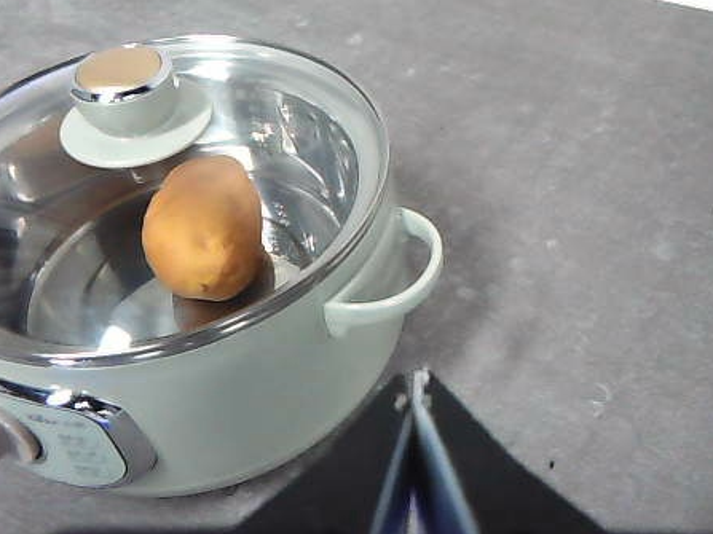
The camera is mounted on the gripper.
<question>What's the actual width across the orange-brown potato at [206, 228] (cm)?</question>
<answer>~6.3 cm</answer>
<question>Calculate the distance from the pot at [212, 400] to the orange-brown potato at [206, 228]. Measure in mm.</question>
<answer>~105 mm</answer>
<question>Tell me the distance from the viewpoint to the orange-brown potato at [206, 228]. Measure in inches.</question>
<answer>~15.0 in</answer>
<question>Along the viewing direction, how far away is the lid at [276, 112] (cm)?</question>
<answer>~43.6 cm</answer>
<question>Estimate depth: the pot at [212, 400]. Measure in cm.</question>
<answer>~31.5 cm</answer>
